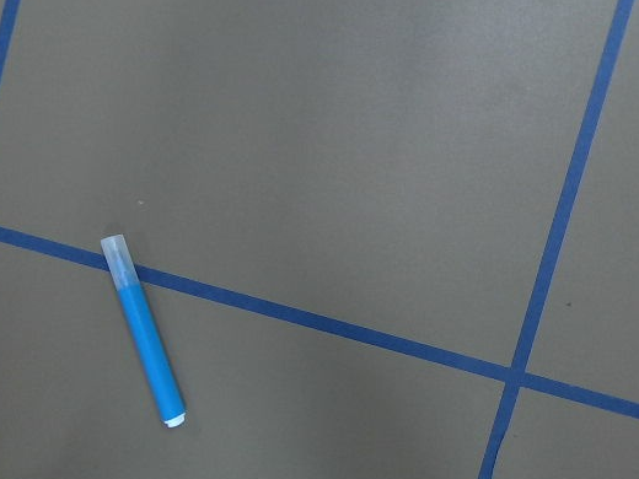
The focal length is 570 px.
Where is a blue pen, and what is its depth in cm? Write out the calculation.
Pixel: (160, 377)
Edge pixels: (110, 237), (177, 426)
Size in pixels = √((177 − 110)² + (426 − 237)²) = 201 px
Actual size ≈ 13.3 cm
Distance = focal length × actual size / size in pixels = 570 × 13.3 / 201 = 37.7 cm
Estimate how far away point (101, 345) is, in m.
0.39
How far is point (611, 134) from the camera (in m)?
0.38
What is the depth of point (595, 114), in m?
0.38
